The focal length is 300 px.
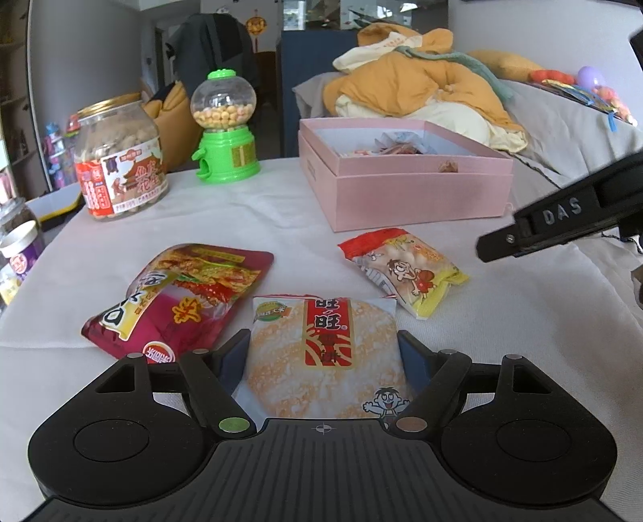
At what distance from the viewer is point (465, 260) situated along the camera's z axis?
225 mm

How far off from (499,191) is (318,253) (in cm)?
20.5

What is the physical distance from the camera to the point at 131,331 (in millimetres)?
144

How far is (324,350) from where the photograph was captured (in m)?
0.136

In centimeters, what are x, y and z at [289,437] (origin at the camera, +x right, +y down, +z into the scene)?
(-0.7, 3.7, 5.6)

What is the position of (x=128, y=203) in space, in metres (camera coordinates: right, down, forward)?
(-0.225, -0.072, 0.291)

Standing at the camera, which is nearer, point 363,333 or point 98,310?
point 363,333

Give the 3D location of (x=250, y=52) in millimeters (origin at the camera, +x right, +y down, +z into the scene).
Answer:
(-370, -1088, 1223)

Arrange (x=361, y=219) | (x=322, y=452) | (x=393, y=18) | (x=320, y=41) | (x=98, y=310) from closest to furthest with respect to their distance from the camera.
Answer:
(x=322, y=452)
(x=98, y=310)
(x=361, y=219)
(x=320, y=41)
(x=393, y=18)

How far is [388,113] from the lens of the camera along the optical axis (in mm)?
901

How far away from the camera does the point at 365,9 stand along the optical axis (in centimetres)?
131.4

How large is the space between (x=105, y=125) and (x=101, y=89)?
3.837 metres

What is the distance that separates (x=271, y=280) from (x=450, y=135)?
1.054ft

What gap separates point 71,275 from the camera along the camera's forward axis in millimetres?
207

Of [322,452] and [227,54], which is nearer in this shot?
[322,452]

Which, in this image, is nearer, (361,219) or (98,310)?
(98,310)

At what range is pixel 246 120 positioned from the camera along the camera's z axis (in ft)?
1.146

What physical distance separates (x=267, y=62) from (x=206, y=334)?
2.488 metres

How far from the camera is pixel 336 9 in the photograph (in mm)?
1247

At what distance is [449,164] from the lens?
0.243m

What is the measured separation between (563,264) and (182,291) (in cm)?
31.8

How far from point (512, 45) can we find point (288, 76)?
114.3 cm

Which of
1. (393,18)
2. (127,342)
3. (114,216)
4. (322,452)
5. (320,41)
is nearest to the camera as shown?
(322,452)
